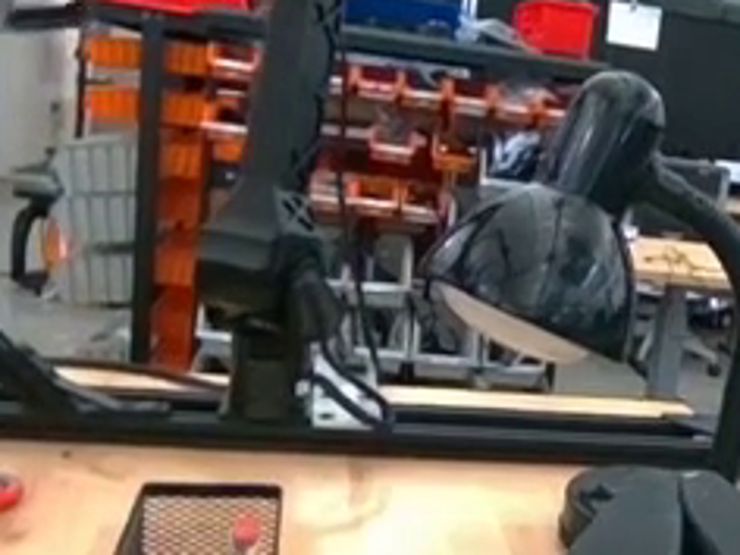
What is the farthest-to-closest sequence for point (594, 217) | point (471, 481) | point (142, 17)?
point (142, 17)
point (471, 481)
point (594, 217)

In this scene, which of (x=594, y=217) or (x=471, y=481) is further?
(x=471, y=481)

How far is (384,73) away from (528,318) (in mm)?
1766

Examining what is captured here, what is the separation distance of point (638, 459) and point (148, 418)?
34.5 cm

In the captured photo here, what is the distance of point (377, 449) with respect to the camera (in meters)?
0.724

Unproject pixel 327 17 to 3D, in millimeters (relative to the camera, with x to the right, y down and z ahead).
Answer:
(-24, -177, 726)

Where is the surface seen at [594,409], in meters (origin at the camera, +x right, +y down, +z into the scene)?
(0.184, 0.108, 0.813)

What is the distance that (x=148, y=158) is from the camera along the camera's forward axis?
254.2 centimetres

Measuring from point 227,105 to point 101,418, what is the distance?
1.886 metres

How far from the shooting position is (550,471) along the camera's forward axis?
0.711 meters

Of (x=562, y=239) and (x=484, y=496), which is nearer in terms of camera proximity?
(x=562, y=239)

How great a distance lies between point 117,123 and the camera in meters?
2.747

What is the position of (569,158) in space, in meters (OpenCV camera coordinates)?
(0.108, -0.064, 0.540)

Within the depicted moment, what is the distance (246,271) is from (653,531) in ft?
2.086

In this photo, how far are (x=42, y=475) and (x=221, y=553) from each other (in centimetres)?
30.0

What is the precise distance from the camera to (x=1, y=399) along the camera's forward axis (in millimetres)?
743

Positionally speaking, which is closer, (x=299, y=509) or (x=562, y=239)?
(x=562, y=239)

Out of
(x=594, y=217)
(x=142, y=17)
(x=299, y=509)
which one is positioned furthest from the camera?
(x=142, y=17)

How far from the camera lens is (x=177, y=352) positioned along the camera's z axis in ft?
8.474

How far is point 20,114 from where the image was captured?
4.951 m

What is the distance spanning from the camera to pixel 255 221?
0.712 m

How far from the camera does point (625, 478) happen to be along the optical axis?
2.048 feet

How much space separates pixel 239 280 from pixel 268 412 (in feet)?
0.310
